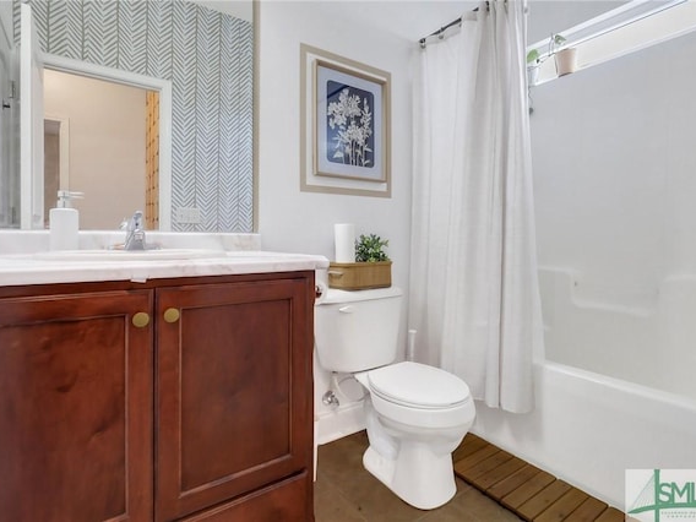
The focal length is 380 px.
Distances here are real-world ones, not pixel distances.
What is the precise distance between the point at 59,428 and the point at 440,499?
1275 mm

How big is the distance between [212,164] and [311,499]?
1.25 meters

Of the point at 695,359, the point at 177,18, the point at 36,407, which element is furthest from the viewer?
the point at 695,359

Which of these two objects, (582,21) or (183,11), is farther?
(582,21)

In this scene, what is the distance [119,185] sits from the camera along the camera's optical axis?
54.2 inches

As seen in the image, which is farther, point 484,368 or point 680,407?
point 484,368

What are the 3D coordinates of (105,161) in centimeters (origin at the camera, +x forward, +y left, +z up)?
(135, 85, 35)

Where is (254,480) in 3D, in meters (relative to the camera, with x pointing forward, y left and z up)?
(0.99, 0.24, -0.57)

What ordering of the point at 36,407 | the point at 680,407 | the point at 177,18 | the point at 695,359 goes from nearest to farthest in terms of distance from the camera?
1. the point at 36,407
2. the point at 680,407
3. the point at 177,18
4. the point at 695,359

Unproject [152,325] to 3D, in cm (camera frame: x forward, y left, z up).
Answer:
(83, 42, -14)

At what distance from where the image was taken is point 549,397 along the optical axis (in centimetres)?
153

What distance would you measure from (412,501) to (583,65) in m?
2.39

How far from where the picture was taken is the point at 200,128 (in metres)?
1.53

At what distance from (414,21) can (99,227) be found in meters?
1.75

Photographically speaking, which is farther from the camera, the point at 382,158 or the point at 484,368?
the point at 382,158

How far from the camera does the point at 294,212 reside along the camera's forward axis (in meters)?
1.76

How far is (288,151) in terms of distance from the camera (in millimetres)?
1732

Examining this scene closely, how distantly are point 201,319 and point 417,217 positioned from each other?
1460 mm

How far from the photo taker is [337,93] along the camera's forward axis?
186cm

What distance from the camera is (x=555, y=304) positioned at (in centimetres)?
224

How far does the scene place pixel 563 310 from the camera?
2222mm

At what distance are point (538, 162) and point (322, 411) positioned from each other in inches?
76.6

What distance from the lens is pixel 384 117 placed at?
2.04 m
